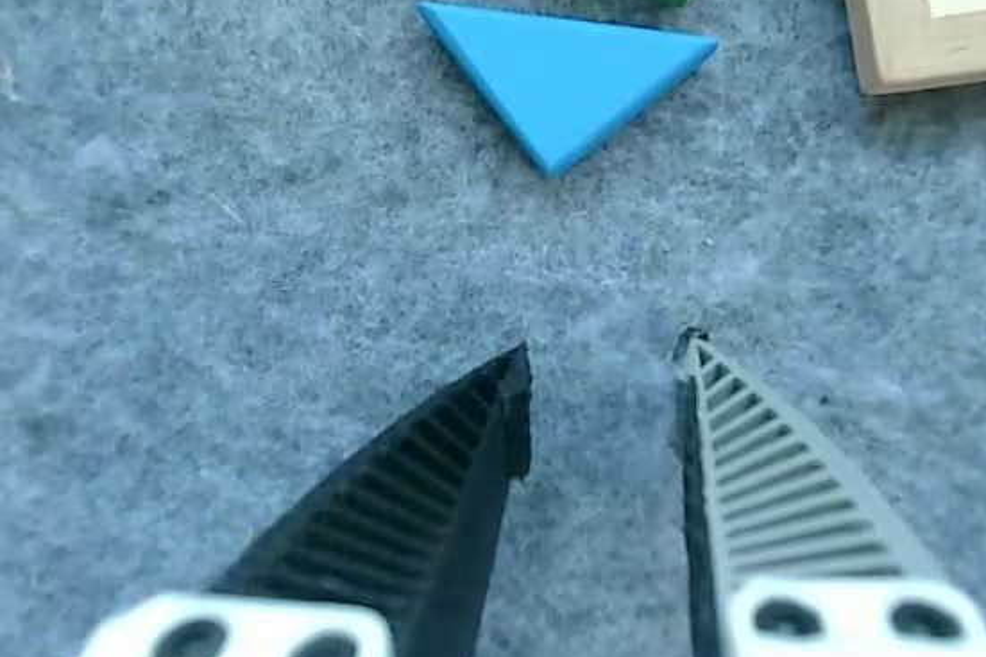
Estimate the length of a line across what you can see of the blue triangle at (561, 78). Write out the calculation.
True size ≈ 2.4 cm
Endpoints: (549, 174), (569, 18)
Apparent size = √((569 - 549)² + (174 - 18)²) = 157 px
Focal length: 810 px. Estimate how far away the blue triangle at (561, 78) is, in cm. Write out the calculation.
Distance from the camera = focal length × true size / apparent size = 810 × 2.4 / 157 = 12.4 cm
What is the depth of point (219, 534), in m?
0.125
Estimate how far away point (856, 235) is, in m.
0.128
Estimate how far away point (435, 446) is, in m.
0.102
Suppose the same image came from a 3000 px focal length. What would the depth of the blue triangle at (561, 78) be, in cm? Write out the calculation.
Distance from the camera = focal length × true size / apparent size = 3000 × 2.4 / 157 = 45.9 cm
